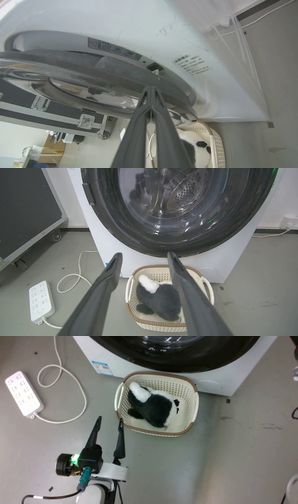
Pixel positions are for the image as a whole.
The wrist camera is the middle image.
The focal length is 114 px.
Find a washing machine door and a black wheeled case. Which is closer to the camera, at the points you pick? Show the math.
Washing machine door: at (116, 226), depth ~ 38.4 cm
Black wheeled case: at (23, 203), depth ~ 69.4 cm
Comparison: 38.4 < 69.4
Answer: washing machine door
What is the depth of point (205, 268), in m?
0.502
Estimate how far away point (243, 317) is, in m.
0.460
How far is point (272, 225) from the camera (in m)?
0.861
